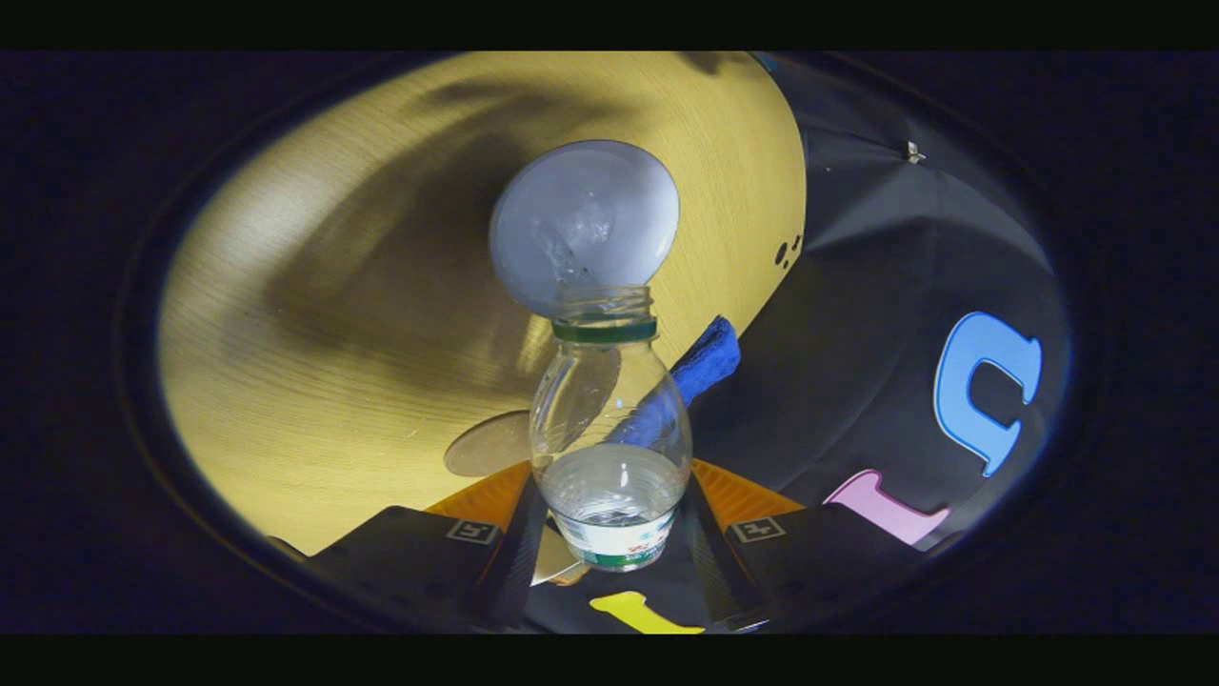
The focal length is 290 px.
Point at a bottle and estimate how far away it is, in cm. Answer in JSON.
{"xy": [607, 415], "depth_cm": 9.6}
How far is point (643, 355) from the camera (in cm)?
10.0
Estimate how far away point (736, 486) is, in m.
0.106
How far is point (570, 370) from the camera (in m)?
0.099
